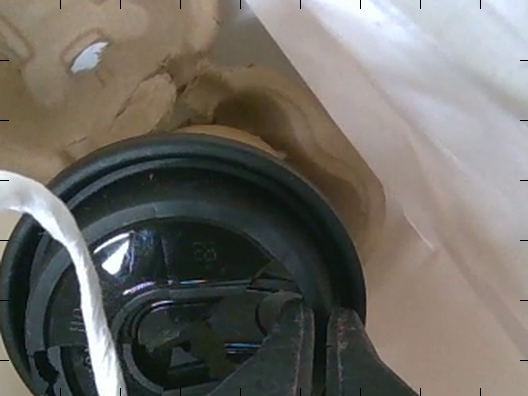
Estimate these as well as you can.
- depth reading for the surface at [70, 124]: 0.268 metres
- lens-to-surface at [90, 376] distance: 0.151 metres
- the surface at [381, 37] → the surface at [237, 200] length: 0.155 metres
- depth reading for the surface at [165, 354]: 0.149 metres
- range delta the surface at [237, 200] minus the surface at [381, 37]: -0.126 metres
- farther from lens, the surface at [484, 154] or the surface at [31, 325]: the surface at [484, 154]
